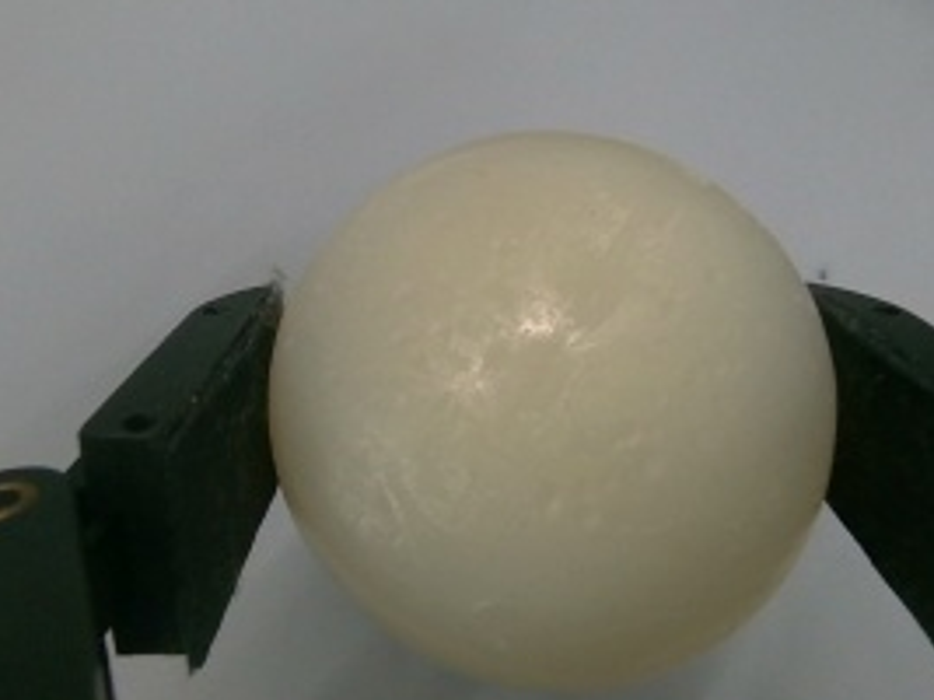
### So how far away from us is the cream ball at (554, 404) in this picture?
Approx. 7.2 centimetres

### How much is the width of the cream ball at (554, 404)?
Approx. 5.9 centimetres

